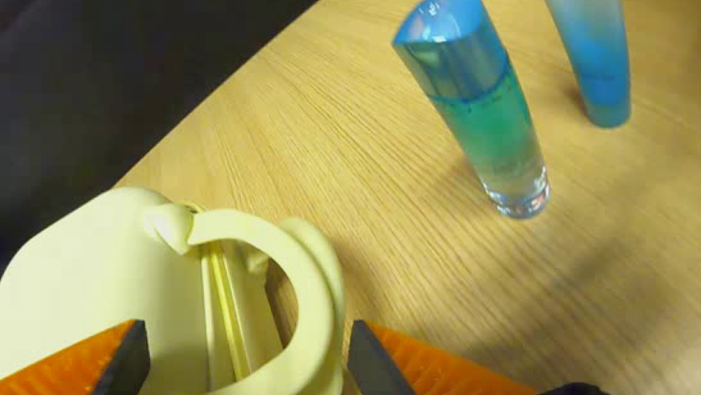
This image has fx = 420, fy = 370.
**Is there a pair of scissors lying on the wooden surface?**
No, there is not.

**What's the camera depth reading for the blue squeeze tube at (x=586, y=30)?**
Around 7.0 inches

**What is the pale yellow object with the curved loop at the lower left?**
It appears to be a pale yellow bag or case with a curved handle.

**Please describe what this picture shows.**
The picture shows a pale yellow object with a curved handle between orange gripper fingers, with two blue containers standing on a wood-grain surface and a dark area at the upper left.

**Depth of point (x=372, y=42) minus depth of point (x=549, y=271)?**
Around 9.6 inches

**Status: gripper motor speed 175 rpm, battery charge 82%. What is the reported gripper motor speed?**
The reported gripper motor speed is 175 rpm.

